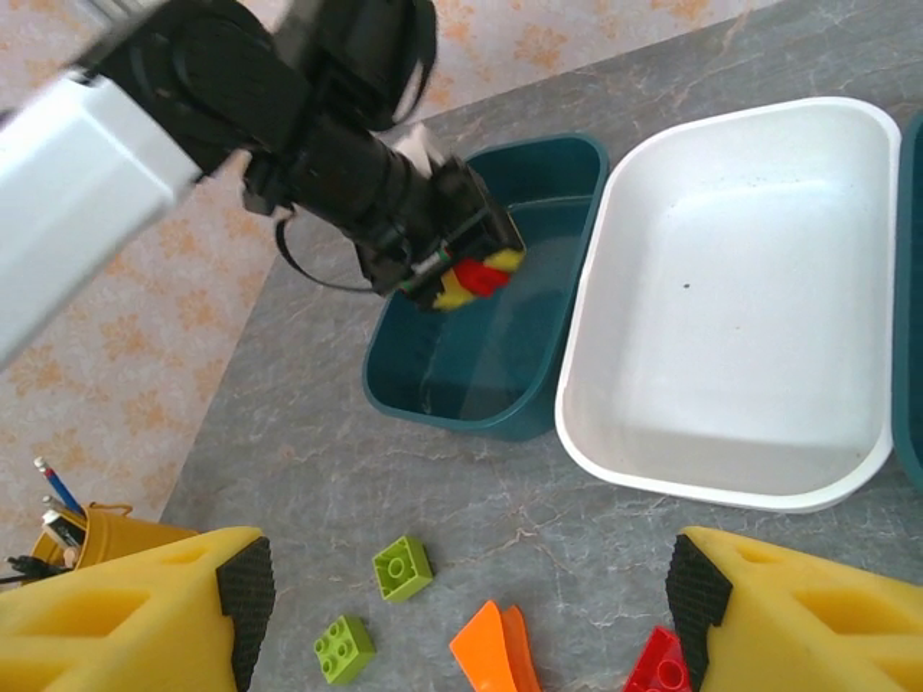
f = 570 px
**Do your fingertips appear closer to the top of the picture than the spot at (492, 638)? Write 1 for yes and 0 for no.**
1

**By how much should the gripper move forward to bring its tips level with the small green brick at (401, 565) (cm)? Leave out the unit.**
21.9

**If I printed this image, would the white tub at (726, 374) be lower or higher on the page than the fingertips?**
higher

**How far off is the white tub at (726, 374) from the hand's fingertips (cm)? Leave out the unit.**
30.0

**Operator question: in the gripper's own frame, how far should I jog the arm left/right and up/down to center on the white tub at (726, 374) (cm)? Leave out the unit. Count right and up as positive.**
15.9, -9.8

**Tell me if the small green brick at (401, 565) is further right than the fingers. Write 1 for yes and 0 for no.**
0

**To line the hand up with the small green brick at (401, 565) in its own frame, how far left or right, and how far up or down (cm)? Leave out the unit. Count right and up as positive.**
-4.7, -24.4

